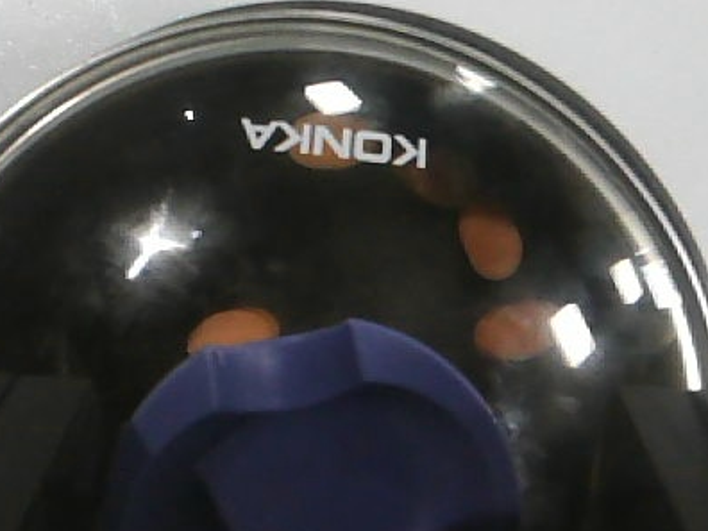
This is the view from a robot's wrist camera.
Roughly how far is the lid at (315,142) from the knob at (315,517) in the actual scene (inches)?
3.5
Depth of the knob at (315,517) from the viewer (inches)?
3.7
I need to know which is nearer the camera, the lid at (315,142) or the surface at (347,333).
surface at (347,333)
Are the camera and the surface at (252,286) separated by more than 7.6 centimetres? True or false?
True.
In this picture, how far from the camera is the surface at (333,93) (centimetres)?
16.6
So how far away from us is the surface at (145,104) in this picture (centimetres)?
16.6
